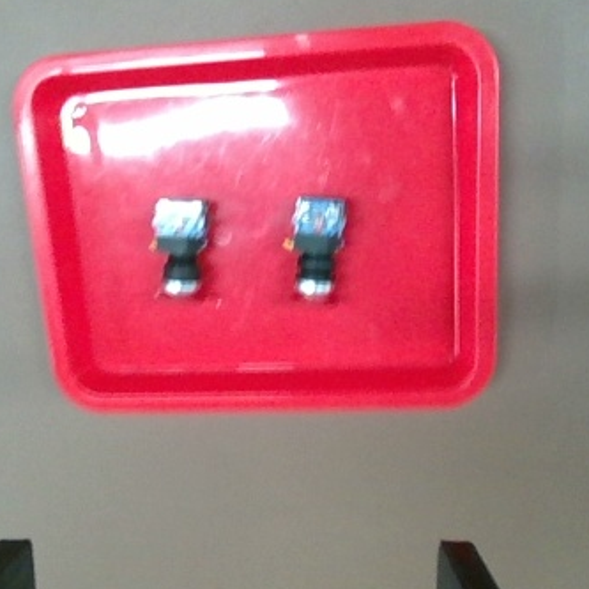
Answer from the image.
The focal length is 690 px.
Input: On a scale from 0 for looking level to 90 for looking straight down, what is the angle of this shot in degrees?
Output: 76°.
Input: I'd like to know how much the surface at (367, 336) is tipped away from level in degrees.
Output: 1°.
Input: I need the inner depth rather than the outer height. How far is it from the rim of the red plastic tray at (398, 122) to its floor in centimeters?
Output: 2.7 centimeters.
